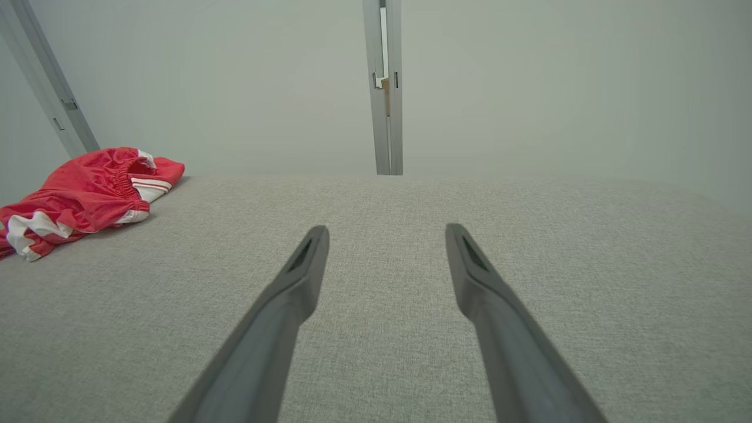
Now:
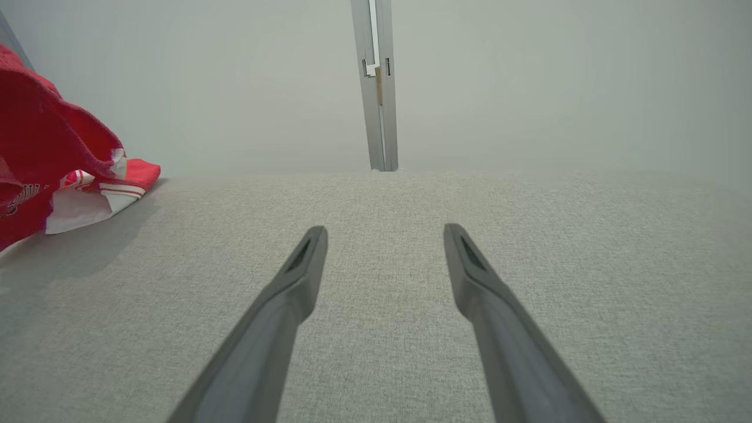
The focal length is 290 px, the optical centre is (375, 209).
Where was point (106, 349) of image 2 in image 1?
[152, 313]
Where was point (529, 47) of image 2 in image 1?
[526, 65]
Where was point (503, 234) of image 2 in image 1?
[497, 228]
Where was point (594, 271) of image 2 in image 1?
[574, 259]
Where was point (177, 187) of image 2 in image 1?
[201, 183]
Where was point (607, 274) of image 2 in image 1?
[585, 261]
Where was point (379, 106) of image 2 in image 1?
[387, 115]
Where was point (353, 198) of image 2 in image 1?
[364, 196]
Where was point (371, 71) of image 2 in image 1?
[379, 84]
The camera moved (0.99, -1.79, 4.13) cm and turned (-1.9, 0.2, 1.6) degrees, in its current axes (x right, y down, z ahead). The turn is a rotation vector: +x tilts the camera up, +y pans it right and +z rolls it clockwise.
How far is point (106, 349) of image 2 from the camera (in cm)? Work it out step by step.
In image 1: (152, 313)
Lens distortion: too large to triangulate
Depth ~ 21.6 cm
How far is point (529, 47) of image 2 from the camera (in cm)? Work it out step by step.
In image 1: (526, 65)
Lens distortion: small
Corrected for the turn = (526, 65) rotated by (1.9, -0.2, -1.6) degrees = (523, 49)
Shift in x = 523 - 529 = -6 px, too small to triangulate
Depth ~ 57.8 cm
